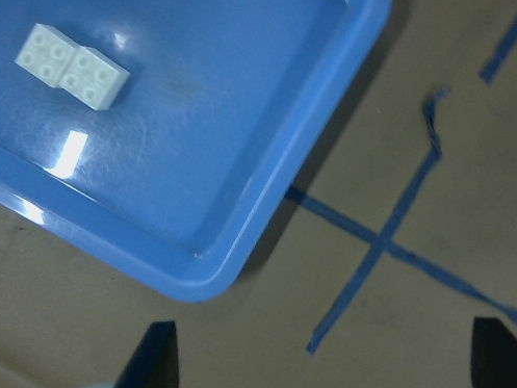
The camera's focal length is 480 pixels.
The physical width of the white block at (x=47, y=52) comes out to 1.3 inches.
